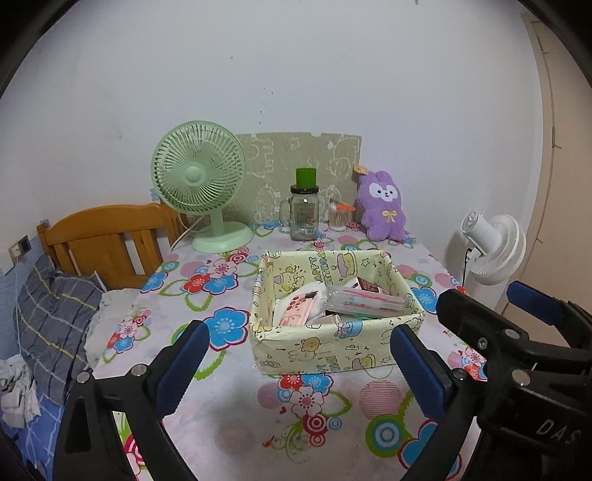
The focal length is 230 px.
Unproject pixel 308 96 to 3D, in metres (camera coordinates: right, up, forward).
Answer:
(0.030, 0.466, 0.532)

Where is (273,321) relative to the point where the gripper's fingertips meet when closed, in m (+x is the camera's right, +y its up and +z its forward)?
(-0.036, -0.057, 0.193)

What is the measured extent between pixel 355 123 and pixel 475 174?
1.804 ft

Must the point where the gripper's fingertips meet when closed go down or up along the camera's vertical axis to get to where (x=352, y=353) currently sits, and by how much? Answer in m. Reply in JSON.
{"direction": "down", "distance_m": 0.075}

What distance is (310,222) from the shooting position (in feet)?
1.886

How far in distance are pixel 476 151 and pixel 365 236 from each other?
0.620m

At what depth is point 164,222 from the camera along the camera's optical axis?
0.646m

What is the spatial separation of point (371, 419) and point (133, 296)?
2.059 ft

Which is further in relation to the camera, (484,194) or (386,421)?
(484,194)

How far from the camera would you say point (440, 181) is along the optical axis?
677 millimetres

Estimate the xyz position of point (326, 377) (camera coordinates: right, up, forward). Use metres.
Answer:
(0.036, -0.153, 0.264)

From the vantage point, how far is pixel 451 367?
0.251 meters

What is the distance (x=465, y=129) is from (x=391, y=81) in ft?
1.130

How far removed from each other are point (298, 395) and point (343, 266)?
0.668 feet

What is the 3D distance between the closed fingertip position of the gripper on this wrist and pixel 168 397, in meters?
0.084

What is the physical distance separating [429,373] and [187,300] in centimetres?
41.3

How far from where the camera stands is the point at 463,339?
77 millimetres

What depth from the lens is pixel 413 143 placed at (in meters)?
0.610

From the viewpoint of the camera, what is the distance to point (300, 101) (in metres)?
0.540

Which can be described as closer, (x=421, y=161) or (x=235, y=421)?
(x=235, y=421)

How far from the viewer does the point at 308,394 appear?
0.243 meters

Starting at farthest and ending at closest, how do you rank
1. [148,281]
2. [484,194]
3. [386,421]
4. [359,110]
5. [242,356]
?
[484,194] → [359,110] → [148,281] → [242,356] → [386,421]

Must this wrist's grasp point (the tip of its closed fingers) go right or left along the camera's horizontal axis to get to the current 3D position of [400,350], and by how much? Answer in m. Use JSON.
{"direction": "right", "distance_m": 0.051}

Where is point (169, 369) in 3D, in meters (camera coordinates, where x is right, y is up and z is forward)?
(-0.049, -0.042, 0.070)

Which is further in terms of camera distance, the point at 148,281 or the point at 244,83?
the point at 244,83

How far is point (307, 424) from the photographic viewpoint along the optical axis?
20.9 centimetres

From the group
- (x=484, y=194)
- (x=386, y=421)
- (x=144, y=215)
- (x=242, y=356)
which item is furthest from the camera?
(x=484, y=194)
